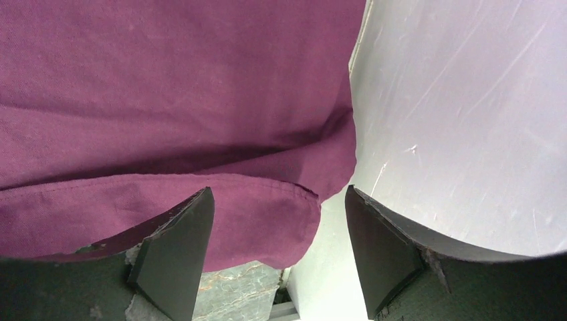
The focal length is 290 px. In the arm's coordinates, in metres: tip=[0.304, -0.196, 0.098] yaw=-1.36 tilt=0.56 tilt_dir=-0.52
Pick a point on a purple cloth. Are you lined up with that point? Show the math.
Purple cloth: at (172, 97)
Where the gripper would land: (237, 136)
Offset right in the picture ≈ -0.041 m
Offset up in the picture ≈ 0.033 m
Picture right, in the arm's axes = (cos(yaw), sin(yaw)) = (cos(-1.36), sin(-1.36)) = (0.209, -0.978)
Picture up, in the arm's axes = (-sin(yaw), cos(yaw)) = (0.978, 0.209)
Move = offset right × picture right + offset up × picture up = -0.041 × (0.209, -0.978) + 0.033 × (0.978, 0.209) = (0.024, 0.047) m
Target = tip + move = (0.304, -0.196) + (0.024, 0.047) = (0.328, -0.149) m
Distance to move = √(0.024² + 0.047²) = 0.053 m
Lined up (within 0.02 m)? 0.053 ≥ 0.02, so no
